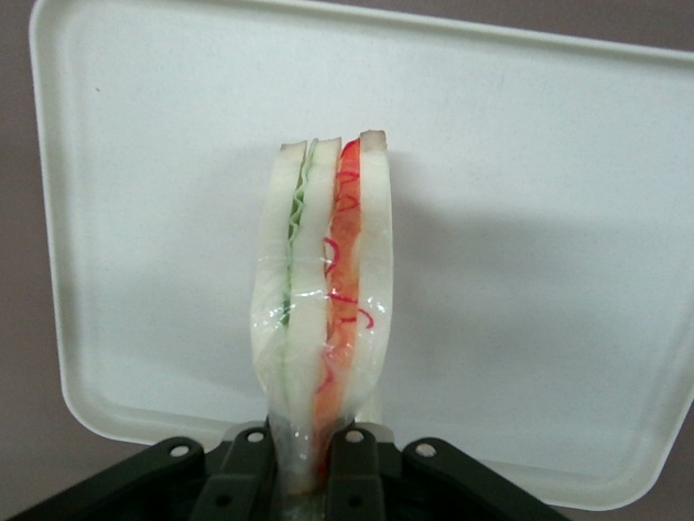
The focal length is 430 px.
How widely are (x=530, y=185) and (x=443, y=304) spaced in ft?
0.263

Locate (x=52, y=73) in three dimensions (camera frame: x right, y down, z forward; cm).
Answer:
(-15.4, -9.8, 22.4)

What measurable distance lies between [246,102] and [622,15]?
0.612ft

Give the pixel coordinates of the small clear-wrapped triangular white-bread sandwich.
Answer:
(322, 327)

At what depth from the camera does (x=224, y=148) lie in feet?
0.758

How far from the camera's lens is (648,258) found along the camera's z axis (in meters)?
0.231

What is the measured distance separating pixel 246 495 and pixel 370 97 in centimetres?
18.9

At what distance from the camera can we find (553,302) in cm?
24.2

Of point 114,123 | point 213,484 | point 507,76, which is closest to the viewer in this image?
point 213,484

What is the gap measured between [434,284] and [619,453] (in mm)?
168

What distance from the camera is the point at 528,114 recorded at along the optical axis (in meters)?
0.215

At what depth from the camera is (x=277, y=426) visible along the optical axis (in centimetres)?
12.2

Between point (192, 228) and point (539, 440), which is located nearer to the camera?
point (192, 228)

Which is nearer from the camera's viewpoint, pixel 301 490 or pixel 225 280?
pixel 301 490

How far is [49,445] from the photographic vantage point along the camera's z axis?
0.981ft

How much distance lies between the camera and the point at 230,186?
0.237m

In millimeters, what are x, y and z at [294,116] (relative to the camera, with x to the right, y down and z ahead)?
(-27, -75, 224)

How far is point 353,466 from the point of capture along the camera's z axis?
10.1 centimetres
